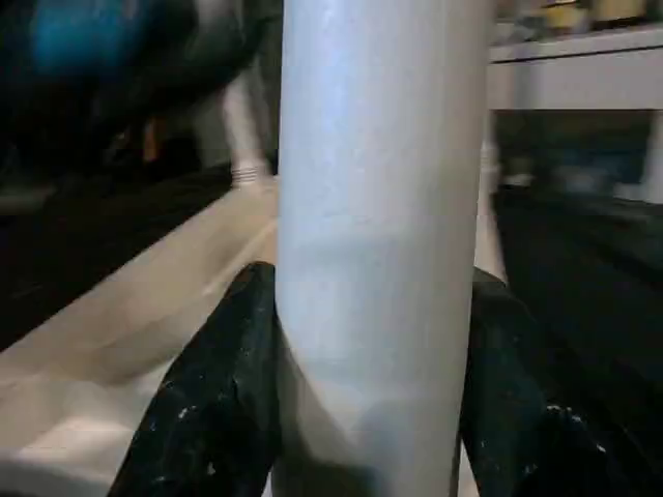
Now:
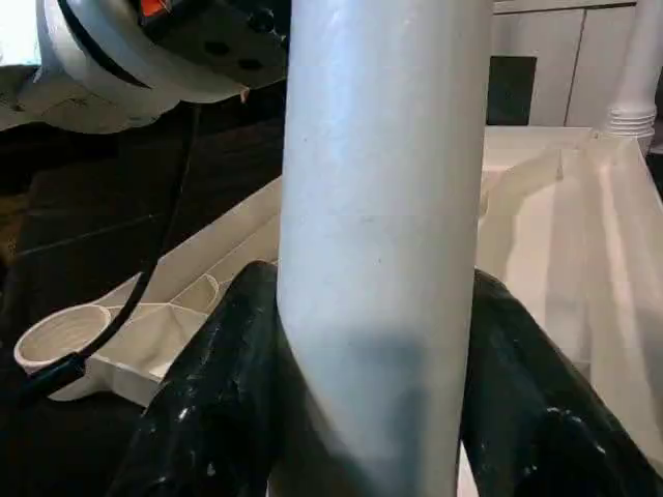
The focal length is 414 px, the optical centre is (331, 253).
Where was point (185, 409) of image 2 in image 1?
on the gripper
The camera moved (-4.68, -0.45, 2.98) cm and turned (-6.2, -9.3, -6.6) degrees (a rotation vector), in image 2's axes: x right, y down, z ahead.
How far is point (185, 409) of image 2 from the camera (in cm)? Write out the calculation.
Match in image 1: it moves with the camera, so can't triangulate
Depth ≈ 6.0 cm
